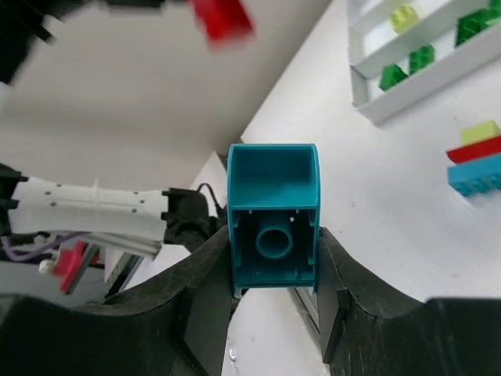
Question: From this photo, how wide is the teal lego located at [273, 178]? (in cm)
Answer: I'd say 3.2 centimeters.

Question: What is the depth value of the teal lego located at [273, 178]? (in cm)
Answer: Maybe 13.0 centimeters.

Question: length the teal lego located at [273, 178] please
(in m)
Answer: Around 0.053 meters long.

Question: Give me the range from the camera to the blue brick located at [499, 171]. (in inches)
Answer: Roughly 12.4 inches from the viewpoint.

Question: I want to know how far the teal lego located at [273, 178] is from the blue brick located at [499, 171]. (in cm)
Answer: My estimate is 26.8 centimeters.

